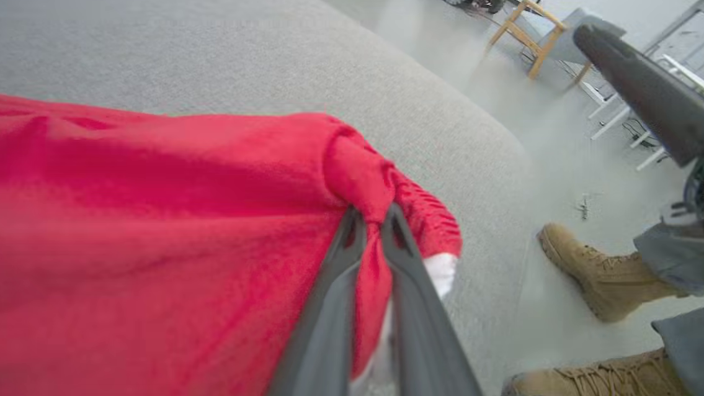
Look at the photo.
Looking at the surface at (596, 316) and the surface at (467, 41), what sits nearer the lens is the surface at (596, 316).
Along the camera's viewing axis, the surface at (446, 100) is 37.3 cm out.
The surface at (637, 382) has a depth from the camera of 46.0 cm.
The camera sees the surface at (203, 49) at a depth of 25.7 cm.
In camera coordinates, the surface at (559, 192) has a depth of 111.3 cm.
